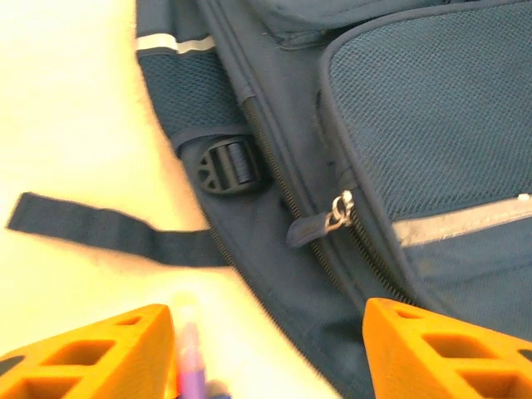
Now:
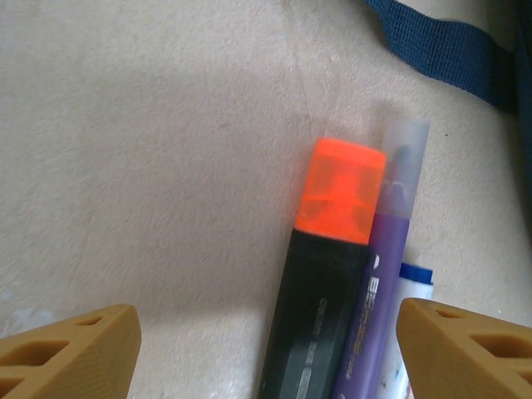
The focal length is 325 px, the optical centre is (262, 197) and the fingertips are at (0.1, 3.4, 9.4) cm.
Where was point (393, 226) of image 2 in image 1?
[191, 378]
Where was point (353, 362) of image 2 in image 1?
out of view
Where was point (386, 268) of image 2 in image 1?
out of view
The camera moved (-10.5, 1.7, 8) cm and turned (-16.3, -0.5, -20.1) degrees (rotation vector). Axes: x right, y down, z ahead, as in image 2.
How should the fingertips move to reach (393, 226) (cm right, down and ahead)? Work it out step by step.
In image 1: (191, 378)
Lens distortion: small
Without the rotation = (191, 378) rotated by (16.3, 0.5, 20.1) degrees = (163, 242)
Parallax in x = 163 - 393 = -230 px
Pixels from centre = 163 - 262 = -99 px
Depth = (focal length * move right - pixels from centre * move ahead) / parallax = (325 * (-10.5) - (-99) * 8) / (-230) = (-3412.5 - (-792)) / (-230) = -2620.5 / (-230) = 11.4 cm
Right of the camera = (x - centre x) * depth / focal length = (393 - 262) * 11.4 / 325 = 4.6 cm
Down from the camera = (y - centre y) * depth / focal length = (226 - 197) * 11.4 / 325 = 1.0 cm
From the fingertips = (right, down, depth) - fingertips = (4.6, 1.0, 11.4) - (0.1, 3.4, 9.4) = (4.5, -2.4, 2.0) cm
Would closing now pinch that exact spot? no
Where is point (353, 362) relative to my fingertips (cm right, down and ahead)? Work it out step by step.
In image 1: out of view, so can't triangulate
Estimated depth: about 11.2 cm
Right of the camera = (x - centre x) * depth / focal length = (353 - 262) * 11.2 / 325 = 3.1 cm
Down from the camera = (y - centre y) * depth / focal length = (362 - 197) * 11.2 / 325 = 5.7 cm
From the fingertips = (right, down, depth) - fingertips = (3.1, 5.7, 11.2) - (0.1, 3.4, 9.4) = (3.0, 2.3, 1.8) cm
Would closing now pinch that exact spot? no
